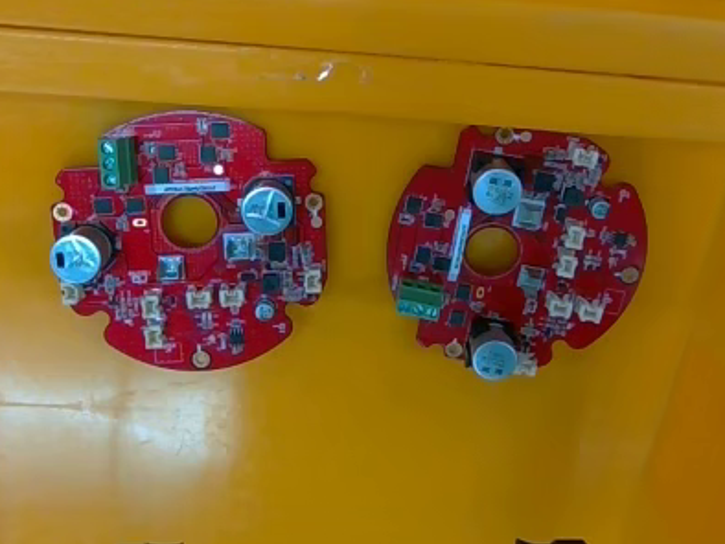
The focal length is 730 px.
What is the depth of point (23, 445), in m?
0.285
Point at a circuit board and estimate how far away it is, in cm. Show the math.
Location: (236, 293)
Edges: (56, 241), (324, 241)
Apparent size = 324 - 56 = 268 px
Actual size ~ 8.7 cm
Depth = focal length * actual size / apparent size = 730 * 8.7 / 268 = 23.7 cm
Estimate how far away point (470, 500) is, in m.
0.312
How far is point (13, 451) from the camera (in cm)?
28.6
